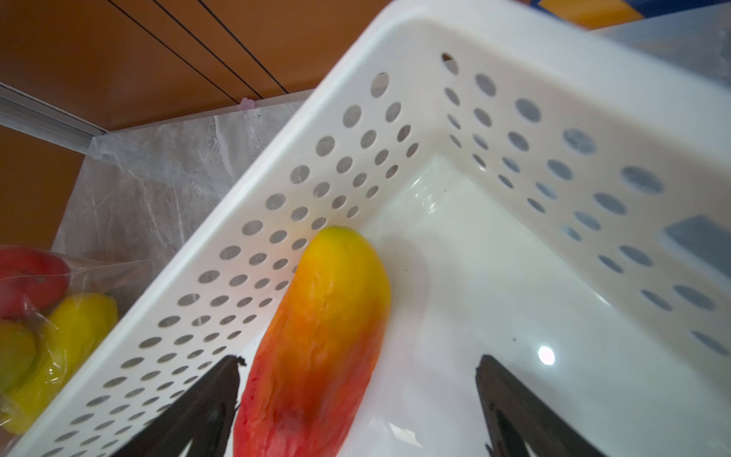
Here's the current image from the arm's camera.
<question>How far in front of the tool tip does the white basket at (x=277, y=222) sit along the gripper's axis, ignoring sideways offset?
A: 25 millimeters B: 36 millimeters</question>
<answer>B</answer>
<question>How much left-right adjustment before the fingers are lined up with the white basket at (x=277, y=222)?
A: left 36 millimeters B: right 36 millimeters</question>
<answer>A</answer>
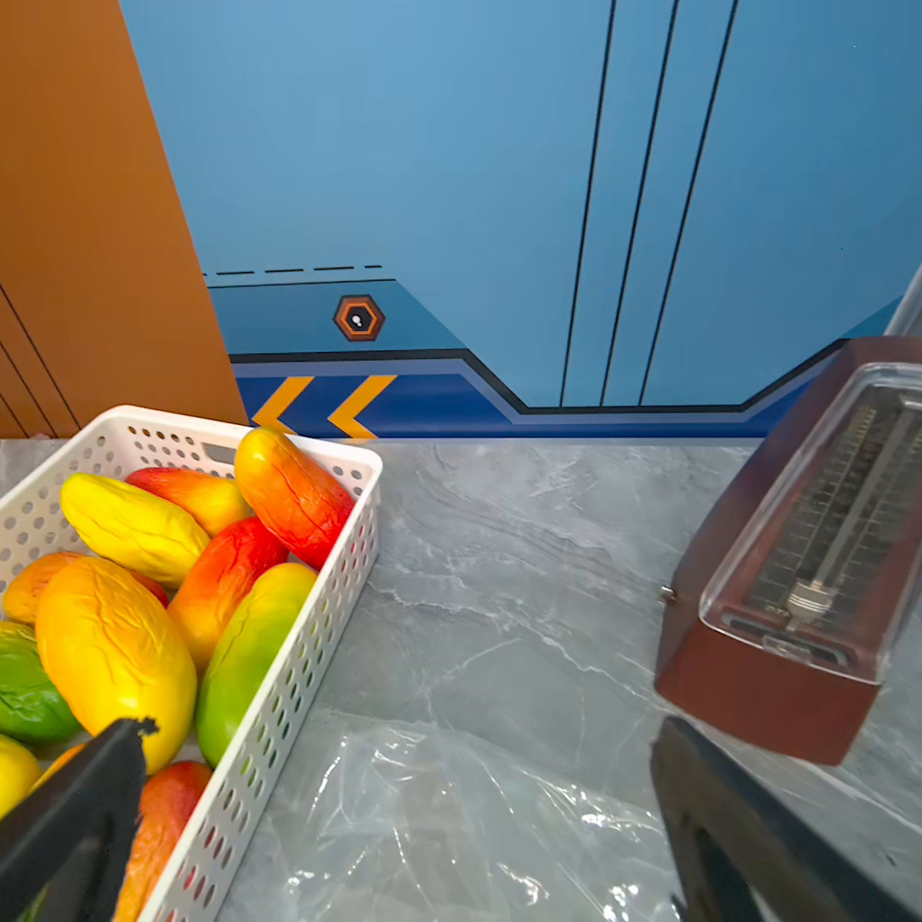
<question>How far in front of the tool tip does the metronome at (x=795, y=558) sit along the gripper's axis, ignoring sideways offset?
A: 133 millimeters B: 69 millimeters</question>
<answer>A</answer>
<question>How much left-right adjustment before the fingers are lined up with the metronome at (x=795, y=558)?
A: left 183 millimeters B: right 183 millimeters</question>
<answer>B</answer>
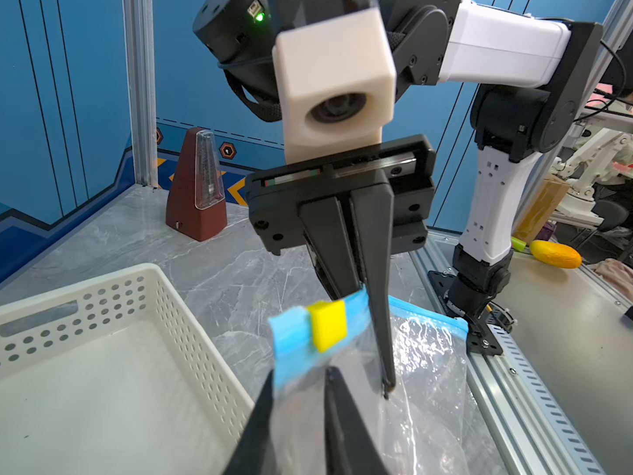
<question>How far in front of the tool tip does the white perforated basket at (x=76, y=304) sit along the gripper's axis, ignoring sideways offset?
A: 331 millimeters B: 211 millimeters</question>
<answer>B</answer>
<question>How much left-right adjustment before the fingers are lined up with the white perforated basket at (x=76, y=304)?
A: right 277 millimeters B: left 277 millimeters</question>
<answer>B</answer>
